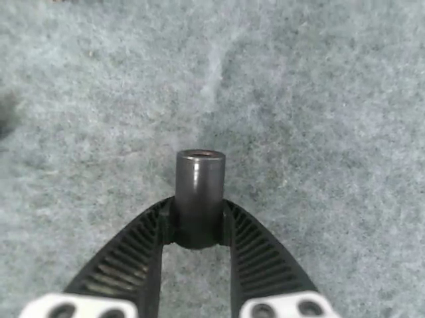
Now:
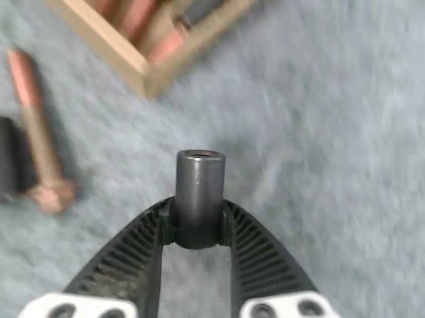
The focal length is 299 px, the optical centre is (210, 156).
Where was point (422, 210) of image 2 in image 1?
[422, 82]
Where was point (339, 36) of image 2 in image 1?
out of view
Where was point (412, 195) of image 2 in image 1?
[409, 66]
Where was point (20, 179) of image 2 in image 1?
out of view
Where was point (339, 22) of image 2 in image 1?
out of view
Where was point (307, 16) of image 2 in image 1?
out of view
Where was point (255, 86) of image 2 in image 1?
out of view
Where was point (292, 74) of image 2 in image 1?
out of view
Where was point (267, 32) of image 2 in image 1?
out of view
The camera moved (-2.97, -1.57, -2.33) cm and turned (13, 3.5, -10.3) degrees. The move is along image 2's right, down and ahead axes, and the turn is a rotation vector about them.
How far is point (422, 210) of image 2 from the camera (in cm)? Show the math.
Same point in image 1: (422, 82)
Lens distortion: small
Corrected for the turn = (422, 82) rotated by (-13, -3.5, 10.3) degrees = (396, 188)
Shift in x = 396 - 422 = -26 px
Pixels from centre = 396 - 210 = 186 px
Depth = (focal length * move right - pixels from centre * move ahead) / shift = (299 * (-2.97) - 186 * (-2.33)) / (-26) = (-888.03 - (-433.38)) / (-26) = -454.65 / (-26) = 17.5 cm
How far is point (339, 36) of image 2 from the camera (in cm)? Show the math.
Same point in image 1: out of view, so can't triangulate
Depth ~ 18.1 cm
